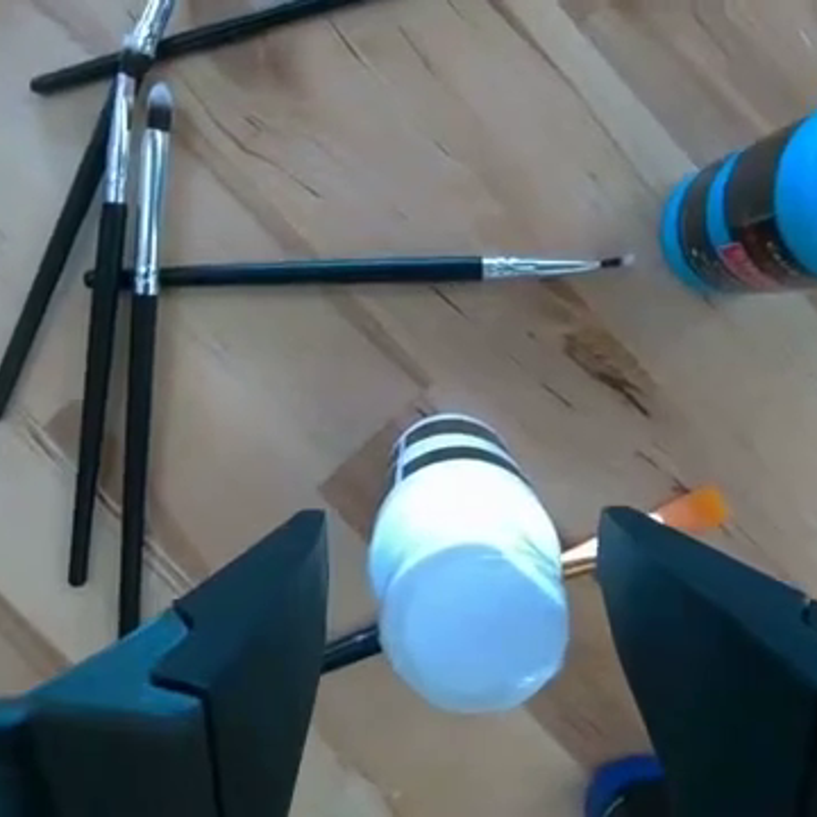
> Project the fingertip-to-blue bottle near (x=802, y=205) vector onto the approach axis: how long is it in centimetres? Return JSON.
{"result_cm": 3.4}
> If I wanted my jaws lined up with the small white-capped bottle near (x=457, y=577), how far would I slide sideways in centimetres? Return JSON. Count left as positive.
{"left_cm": 0.4}
> Work out how much the end effector should move sideways and vertically to point at the blue bottle near (x=802, y=205). Give it in centimetres. Return JSON. Positive means left and down.
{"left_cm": -5.7, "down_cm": -4.4}
> From this vantage point, how far off is the small white-capped bottle near (x=457, y=577) in centimetres? Return JSON.
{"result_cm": 10.2}
